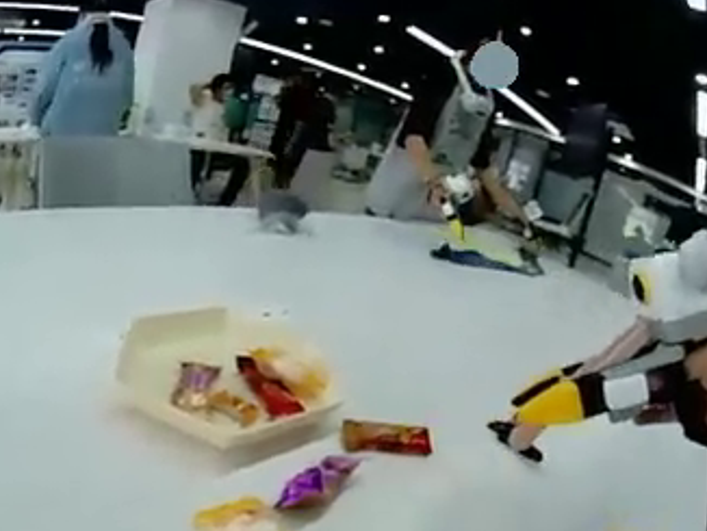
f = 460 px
What depth does the camera see the surface at [697, 161] at?
1. 10.5 feet
2. 17.0 feet
=> 2.
What's the distance from my viewpoint to the surface at [671, 415]?
1. 1.0 feet
2. 0.7 feet
=> 1.
Which has the larger distance to the camera, the surface at [350, 219] or the surface at [612, 219]?
1. the surface at [612, 219]
2. the surface at [350, 219]
=> 1.
So how far away from us is the surface at [519, 380] in this picture?
1. 2.0 feet
2. 1.0 feet
=> 1.
In this photo, does the surface at [252, 458] lie less than 3 feet from the point the shot was taken from?
1. Yes
2. No
=> 1.
Could you estimate how far the surface at [1, 120] is from the camera?
1. 33.7 feet
2. 21.7 feet
3. 13.9 feet
=> 3.
Please estimate how far the surface at [697, 161] lies from the surface at [671, 415].
1. 22.9 feet
2. 45.5 feet
=> 1.
